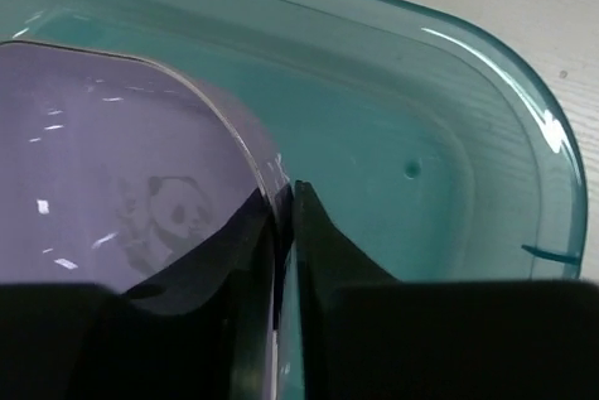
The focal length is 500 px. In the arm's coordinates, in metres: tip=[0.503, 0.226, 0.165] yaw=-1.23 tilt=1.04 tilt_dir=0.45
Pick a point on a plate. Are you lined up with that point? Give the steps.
Plate: at (98, 165)
Spot straight below the gripper: (337, 202)
Gap right in the image ≈ -0.080 m
Gap up in the image ≈ 0.013 m
Image right, in the arm's axes = (cos(yaw), sin(yaw)) = (cos(-1.23), sin(-1.23)) = (0.334, -0.942)
Image up, in the arm's axes = (-sin(yaw), cos(yaw)) = (0.942, 0.334)
Move = gap right × image right + gap up × image up = -0.080 × (0.334, -0.942) + 0.013 × (0.942, 0.334) = (-0.014, 0.080) m
Target = tip + move = (0.503, 0.226) + (-0.014, 0.080) = (0.489, 0.306) m
Length of the move = √((-0.014)² + 0.080²) = 0.081 m
Lined up (within 0.02 m)? 0.081 ≥ 0.02, so no
